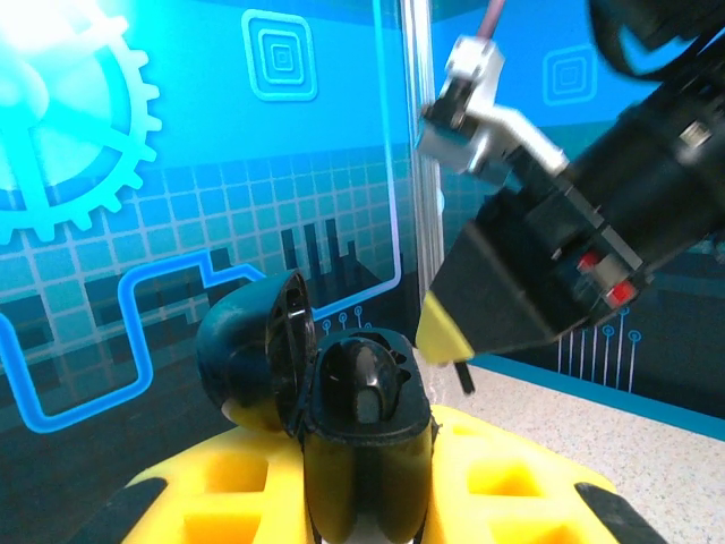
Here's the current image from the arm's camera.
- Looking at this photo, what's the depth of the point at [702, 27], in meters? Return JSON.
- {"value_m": 0.144}
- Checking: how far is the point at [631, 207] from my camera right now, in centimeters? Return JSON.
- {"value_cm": 15.6}
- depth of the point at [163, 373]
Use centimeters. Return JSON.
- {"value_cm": 55.2}
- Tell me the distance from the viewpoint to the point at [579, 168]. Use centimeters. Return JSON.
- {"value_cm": 17.1}
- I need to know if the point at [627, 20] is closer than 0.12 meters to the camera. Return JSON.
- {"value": false}
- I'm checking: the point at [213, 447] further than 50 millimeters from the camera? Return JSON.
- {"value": true}
